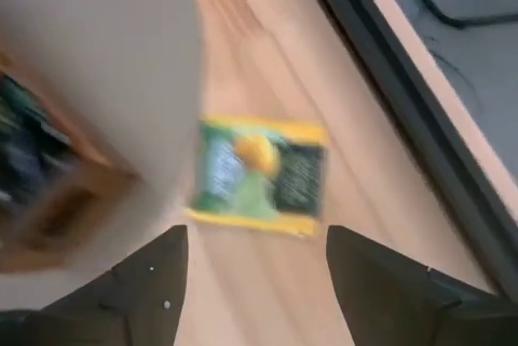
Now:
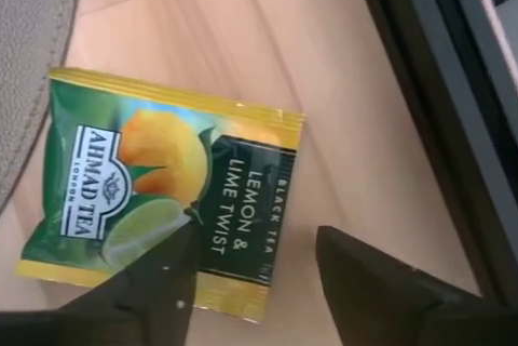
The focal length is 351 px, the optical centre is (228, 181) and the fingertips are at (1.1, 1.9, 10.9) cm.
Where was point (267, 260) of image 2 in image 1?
[314, 207]
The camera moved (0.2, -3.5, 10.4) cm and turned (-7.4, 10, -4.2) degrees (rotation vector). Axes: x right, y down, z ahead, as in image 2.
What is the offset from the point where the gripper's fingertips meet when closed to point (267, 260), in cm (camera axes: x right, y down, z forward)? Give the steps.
Same point in image 1: (314, 207)
Lens distortion: small
Without the rotation = (314, 207) rotated by (7.4, -10, 4.2) degrees = (251, 165)
Disparity in y = 165 - 260 = -95 px
Pixels from centre = 165 - 181 = -16 px
Depth = (focal length * move down - pixels from centre * move ahead) / disparity = (351 * (-3.5) - (-16) * 10.4) / (-95) = (-1228.5 - (-166.4)) / (-95) = -1062.1 / (-95) = 11.2 cm
Right of the camera = (x - centre x) * depth / focal length = (267 - 228) * 11.2 / 351 = 1.2 cm
Down from the camera = (y - centre y) * depth / focal length = (260 - 181) * 11.2 / 351 = 2.5 cm
From the fingertips = (right, down, depth) - fingertips = (1.2, 2.5, 11.2) - (1.1, 1.9, 10.9) = (0.1, 0.6, 0.3) cm
Would the fingertips close on that exact spot? yes
